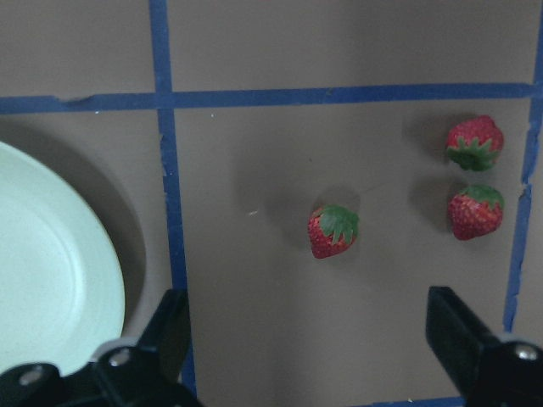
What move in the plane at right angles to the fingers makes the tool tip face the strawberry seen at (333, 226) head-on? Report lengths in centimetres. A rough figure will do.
right: 2 cm, up: 1 cm
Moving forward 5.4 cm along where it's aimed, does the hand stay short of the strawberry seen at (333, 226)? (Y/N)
Y
